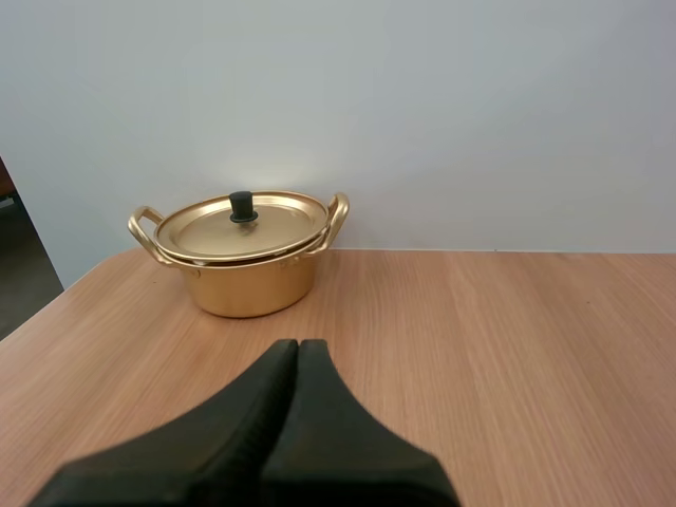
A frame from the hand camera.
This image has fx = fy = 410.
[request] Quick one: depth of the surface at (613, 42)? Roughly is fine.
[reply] around 38 cm
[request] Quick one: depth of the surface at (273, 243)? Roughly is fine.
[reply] around 37 cm
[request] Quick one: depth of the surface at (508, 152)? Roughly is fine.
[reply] around 44 cm
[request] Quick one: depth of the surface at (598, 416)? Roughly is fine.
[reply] around 28 cm
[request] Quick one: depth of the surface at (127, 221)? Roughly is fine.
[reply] around 53 cm
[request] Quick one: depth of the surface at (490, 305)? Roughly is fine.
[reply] around 40 cm
